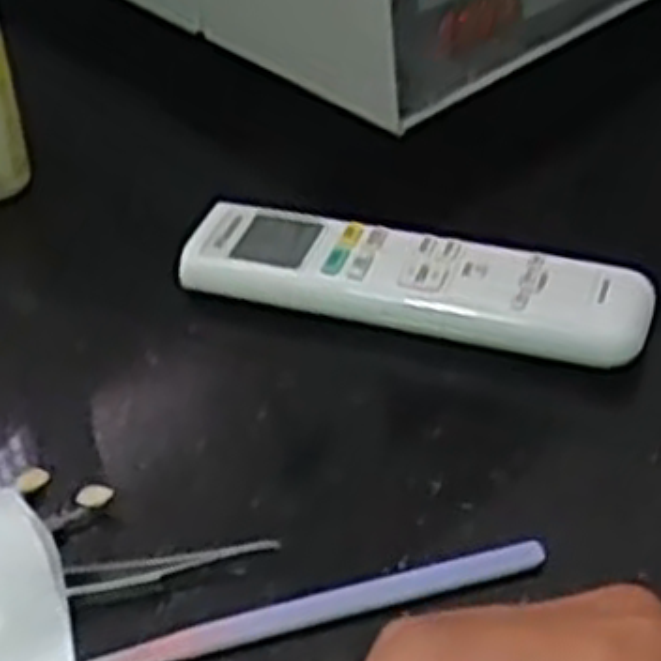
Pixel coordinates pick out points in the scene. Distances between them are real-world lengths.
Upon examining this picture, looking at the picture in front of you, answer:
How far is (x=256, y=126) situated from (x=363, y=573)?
1.025ft

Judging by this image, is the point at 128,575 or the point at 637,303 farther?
the point at 637,303

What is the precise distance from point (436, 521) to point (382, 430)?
43mm

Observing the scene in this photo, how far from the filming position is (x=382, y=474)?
16.57 inches

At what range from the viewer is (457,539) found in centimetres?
40.0

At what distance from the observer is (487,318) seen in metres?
0.491

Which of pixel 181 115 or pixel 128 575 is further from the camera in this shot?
pixel 181 115

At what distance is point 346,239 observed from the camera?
1.700ft

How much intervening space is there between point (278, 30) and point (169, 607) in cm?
29.5

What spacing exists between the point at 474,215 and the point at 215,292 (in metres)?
0.191

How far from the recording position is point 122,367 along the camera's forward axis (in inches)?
18.53

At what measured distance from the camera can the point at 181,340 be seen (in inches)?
19.52

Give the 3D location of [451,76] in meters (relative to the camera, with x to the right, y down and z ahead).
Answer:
(0.052, -0.108, 0.581)

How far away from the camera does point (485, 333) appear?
494 millimetres

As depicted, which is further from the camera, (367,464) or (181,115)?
(181,115)

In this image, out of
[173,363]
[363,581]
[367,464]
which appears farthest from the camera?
[173,363]

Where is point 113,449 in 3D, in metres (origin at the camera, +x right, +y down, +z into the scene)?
(-0.071, 0.039, 0.436)

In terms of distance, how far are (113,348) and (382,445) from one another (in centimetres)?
11.1

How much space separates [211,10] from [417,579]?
1.091 ft

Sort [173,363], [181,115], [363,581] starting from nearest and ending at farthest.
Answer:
[363,581], [173,363], [181,115]

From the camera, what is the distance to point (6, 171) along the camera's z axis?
22.83 inches

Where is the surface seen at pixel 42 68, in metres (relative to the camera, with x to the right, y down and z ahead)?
(-0.158, -0.142, 0.751)

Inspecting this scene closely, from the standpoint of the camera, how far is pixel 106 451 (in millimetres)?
436
